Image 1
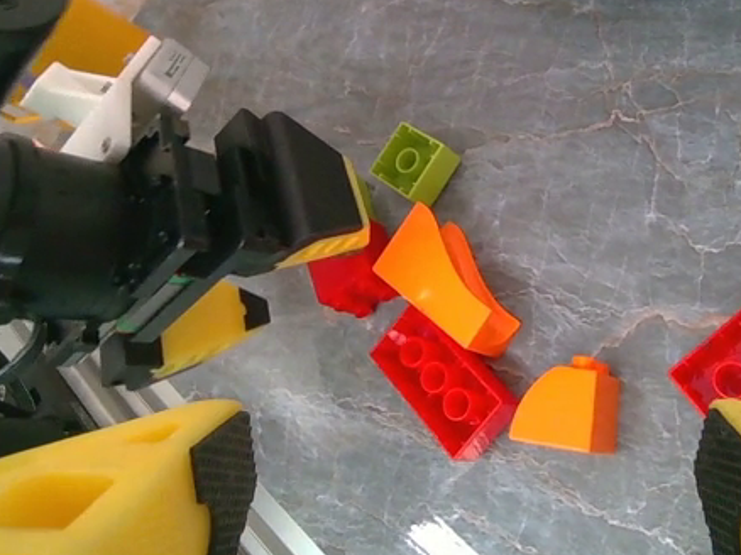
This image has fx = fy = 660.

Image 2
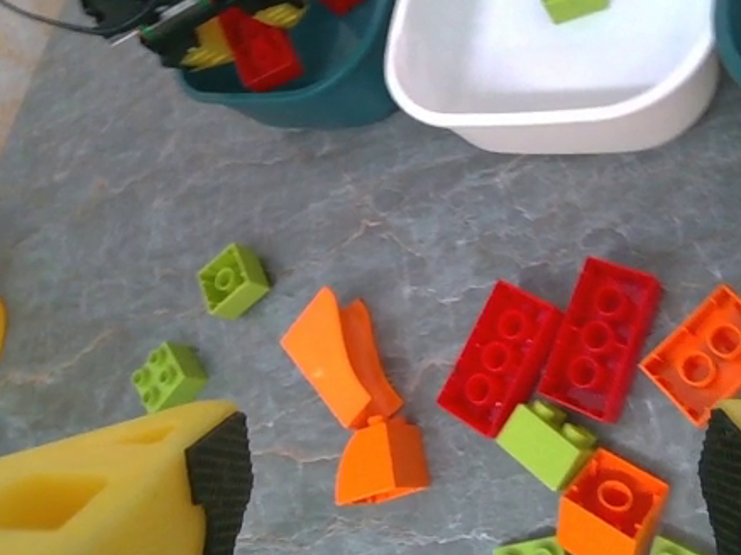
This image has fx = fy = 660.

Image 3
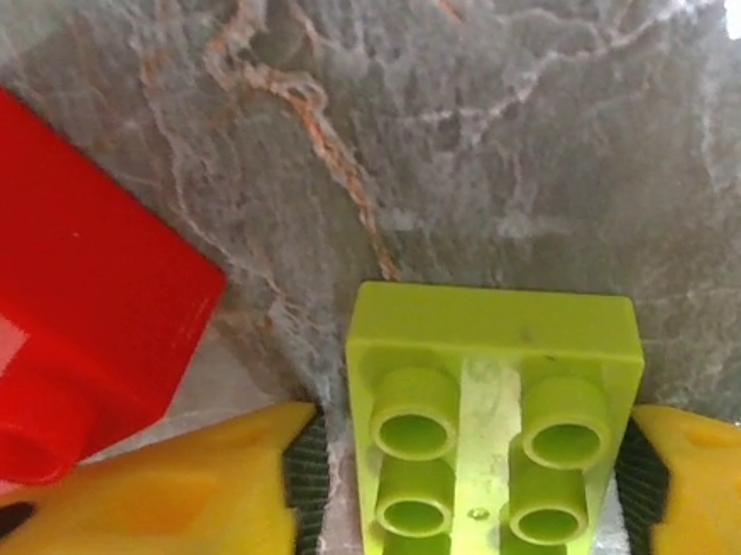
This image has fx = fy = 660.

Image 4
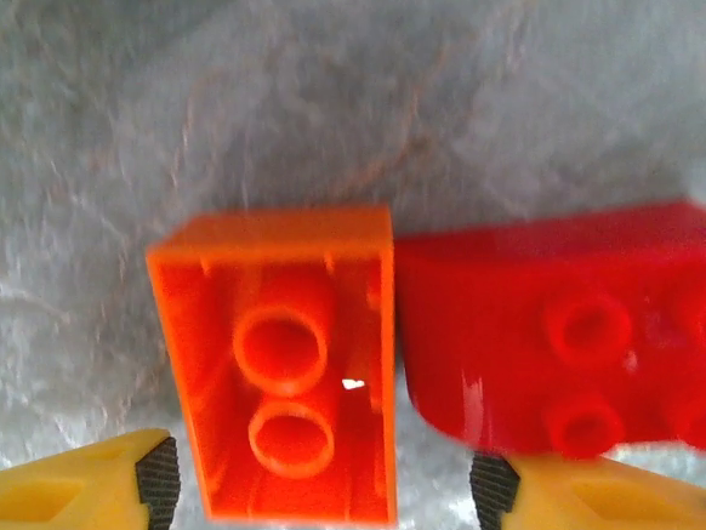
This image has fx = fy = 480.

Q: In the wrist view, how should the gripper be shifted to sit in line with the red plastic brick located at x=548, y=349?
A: 0.031 meters to the right, 0.034 meters up
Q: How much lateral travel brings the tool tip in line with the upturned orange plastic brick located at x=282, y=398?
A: 0.006 meters to the left
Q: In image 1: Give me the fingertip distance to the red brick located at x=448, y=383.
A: 0.190 meters
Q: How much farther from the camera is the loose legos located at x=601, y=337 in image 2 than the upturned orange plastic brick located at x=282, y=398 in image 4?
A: 0.216 meters
